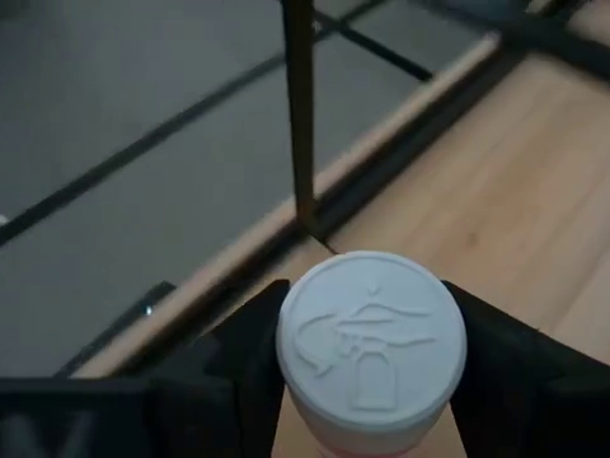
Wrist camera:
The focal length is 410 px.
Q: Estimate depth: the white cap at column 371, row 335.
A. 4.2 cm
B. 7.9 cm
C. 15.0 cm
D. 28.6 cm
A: B.
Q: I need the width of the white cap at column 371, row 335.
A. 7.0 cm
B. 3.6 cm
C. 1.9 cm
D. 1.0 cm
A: B.
